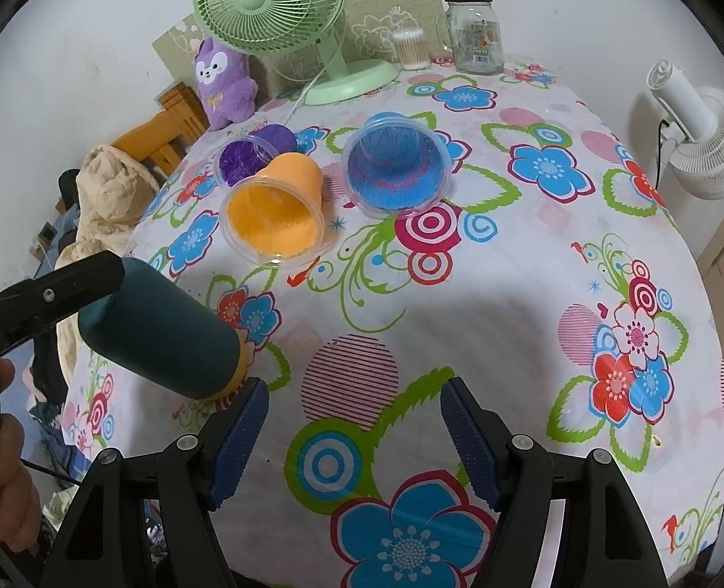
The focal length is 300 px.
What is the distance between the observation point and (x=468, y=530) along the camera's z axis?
0.105 m

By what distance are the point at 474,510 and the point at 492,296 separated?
0.399 feet

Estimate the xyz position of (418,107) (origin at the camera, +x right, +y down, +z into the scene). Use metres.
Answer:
(0.072, -0.236, 0.318)

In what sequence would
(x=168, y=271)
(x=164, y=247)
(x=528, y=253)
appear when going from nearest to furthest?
(x=528, y=253) < (x=168, y=271) < (x=164, y=247)

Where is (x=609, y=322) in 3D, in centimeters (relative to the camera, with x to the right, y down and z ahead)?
(15.1, 1.6, 13.5)

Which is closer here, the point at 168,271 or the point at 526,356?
the point at 526,356

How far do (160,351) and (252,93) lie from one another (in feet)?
1.792

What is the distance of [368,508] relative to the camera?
0.126 meters

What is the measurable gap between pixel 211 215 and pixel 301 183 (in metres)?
0.190

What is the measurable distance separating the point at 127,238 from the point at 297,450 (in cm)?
74.1

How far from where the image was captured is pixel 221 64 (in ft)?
1.296

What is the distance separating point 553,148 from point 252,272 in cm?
30.6

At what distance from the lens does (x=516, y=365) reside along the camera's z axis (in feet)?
0.470

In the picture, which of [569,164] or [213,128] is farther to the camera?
[213,128]

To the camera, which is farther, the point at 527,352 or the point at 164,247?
the point at 164,247

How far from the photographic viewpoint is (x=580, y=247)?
0.165 meters

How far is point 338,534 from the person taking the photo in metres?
0.120

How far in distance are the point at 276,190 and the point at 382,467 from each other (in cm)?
22.7

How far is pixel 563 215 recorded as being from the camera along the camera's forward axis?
0.181m

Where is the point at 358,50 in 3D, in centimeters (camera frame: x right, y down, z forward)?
(-0.3, -48.0, 44.0)

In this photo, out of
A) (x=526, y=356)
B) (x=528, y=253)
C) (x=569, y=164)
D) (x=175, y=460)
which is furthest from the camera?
(x=569, y=164)

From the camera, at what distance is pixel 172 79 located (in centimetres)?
46.5

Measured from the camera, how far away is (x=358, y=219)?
233 mm
